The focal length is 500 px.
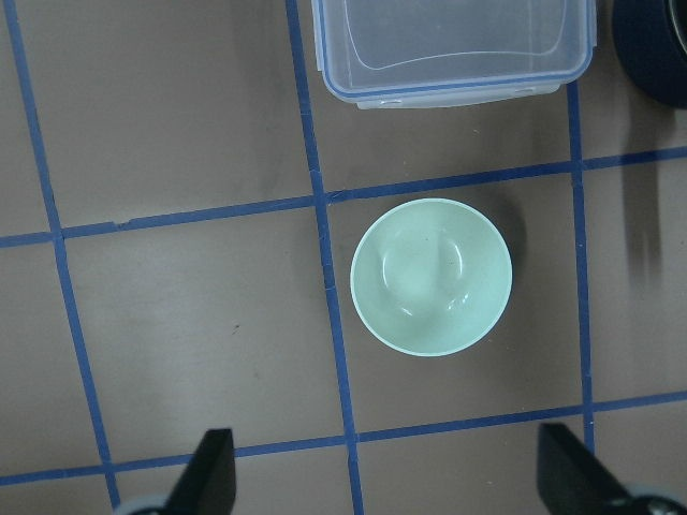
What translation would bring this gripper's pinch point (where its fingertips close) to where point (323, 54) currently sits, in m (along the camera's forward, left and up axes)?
(0.205, 0.028, 0.206)

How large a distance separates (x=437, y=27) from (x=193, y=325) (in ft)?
1.10

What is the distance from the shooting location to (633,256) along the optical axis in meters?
0.47

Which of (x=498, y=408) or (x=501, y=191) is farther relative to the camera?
(x=498, y=408)

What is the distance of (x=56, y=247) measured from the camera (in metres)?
0.46

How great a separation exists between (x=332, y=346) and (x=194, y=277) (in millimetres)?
146

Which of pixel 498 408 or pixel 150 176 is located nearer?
pixel 150 176

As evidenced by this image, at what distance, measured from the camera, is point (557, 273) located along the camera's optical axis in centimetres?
47.1

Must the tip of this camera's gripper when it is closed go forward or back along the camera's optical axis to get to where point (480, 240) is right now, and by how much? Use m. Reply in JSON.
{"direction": "forward", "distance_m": 0.269}

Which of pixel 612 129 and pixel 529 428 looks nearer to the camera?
pixel 612 129

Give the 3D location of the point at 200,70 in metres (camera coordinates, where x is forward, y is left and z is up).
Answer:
(0.439, 0.128, 0.165)

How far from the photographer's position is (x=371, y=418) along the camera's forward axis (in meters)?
0.49

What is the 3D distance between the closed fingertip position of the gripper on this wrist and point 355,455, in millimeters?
368

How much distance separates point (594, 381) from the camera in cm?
48.9

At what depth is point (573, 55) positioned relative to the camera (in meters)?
0.37

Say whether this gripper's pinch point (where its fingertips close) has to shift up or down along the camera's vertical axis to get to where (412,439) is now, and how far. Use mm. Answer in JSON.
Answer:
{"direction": "down", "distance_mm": 124}

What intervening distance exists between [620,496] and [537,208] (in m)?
0.38

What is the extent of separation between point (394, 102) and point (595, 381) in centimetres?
33.6

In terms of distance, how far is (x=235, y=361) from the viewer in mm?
483

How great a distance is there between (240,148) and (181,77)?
79mm

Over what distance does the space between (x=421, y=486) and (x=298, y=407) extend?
5.92 inches

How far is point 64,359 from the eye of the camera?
1.580ft

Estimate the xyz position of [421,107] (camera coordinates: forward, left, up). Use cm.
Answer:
(44.4, -6.7, 13.3)

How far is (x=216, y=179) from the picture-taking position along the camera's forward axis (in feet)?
1.49

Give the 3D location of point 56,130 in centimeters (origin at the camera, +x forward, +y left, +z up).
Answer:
(44.6, 25.9, 11.4)
